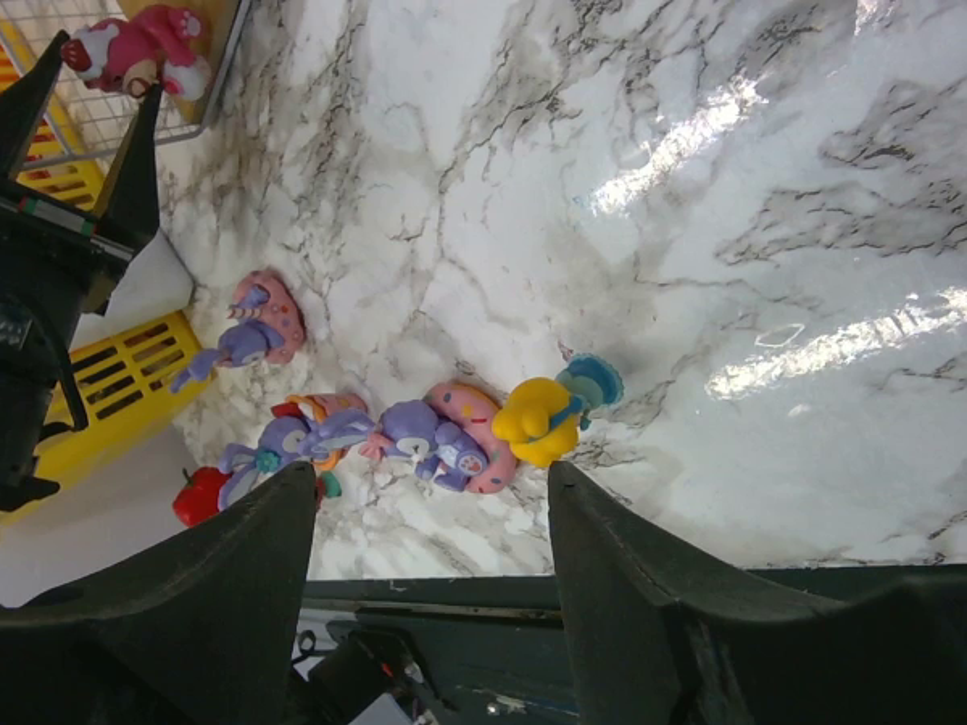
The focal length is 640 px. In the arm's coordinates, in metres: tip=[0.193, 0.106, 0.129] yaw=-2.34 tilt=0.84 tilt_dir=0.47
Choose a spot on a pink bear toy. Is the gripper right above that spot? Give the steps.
Pink bear toy: pixel (116, 55)
Going straight down, the gripper lands at: (686, 304)
Error right in the picture ≈ -0.261 m
Error up in the picture ≈ 0.061 m
Picture right, in the arm's axes = (cos(yaw), sin(yaw)) = (cos(-2.34), sin(-2.34)) = (-0.696, -0.718)
Picture up, in the arm's axes = (-sin(yaw), cos(yaw)) = (0.718, -0.696)
Move = error right * picture right + error up * picture up = -0.261 * (-0.696, -0.718) + 0.061 * (0.718, -0.696) = (0.225, 0.145) m
Target = tip + move = (0.193, 0.106) + (0.225, 0.145) = (0.418, 0.251) m
Length of the move = sqrt(0.225^2 + 0.145^2) = 0.268 m
Lined up (within 0.02 m)? 0.268 >= 0.02, so no
